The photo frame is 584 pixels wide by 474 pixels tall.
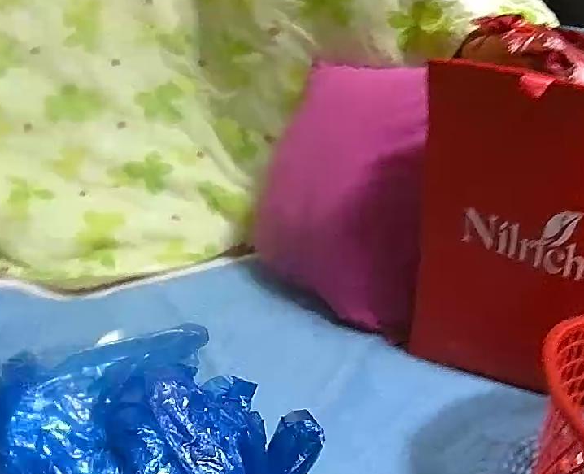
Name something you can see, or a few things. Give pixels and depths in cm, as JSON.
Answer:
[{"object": "green flowered quilt", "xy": [106, 59], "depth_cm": 99.6}, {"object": "magenta pillow", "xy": [342, 204], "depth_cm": 62.4}, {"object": "crumpled blue plastic bag", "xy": [146, 449], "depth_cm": 10.9}, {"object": "red paper bag", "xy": [577, 237], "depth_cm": 40.2}, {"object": "blue cloth", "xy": [333, 392], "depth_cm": 50.2}]

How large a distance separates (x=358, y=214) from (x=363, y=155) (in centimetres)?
8.0

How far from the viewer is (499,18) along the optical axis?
0.60m

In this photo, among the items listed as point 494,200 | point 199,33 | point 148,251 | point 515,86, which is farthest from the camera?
point 199,33

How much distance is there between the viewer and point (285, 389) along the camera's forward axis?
50.6 centimetres

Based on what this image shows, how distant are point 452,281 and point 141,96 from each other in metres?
0.79

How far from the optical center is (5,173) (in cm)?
89.0

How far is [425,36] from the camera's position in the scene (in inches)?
28.53

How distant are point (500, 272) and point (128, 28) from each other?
0.90 metres

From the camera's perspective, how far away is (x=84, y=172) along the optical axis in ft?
3.21

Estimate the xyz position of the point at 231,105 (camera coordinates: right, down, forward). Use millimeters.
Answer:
(-113, -279, 1025)

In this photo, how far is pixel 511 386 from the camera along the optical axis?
50.1cm

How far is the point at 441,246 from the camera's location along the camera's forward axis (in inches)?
19.79

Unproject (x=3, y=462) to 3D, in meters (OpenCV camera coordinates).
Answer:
(-0.072, 0.055, 0.101)

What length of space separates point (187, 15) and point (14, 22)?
1.223 ft

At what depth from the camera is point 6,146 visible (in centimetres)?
91.6

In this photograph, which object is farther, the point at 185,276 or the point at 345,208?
the point at 185,276

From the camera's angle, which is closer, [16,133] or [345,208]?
[345,208]
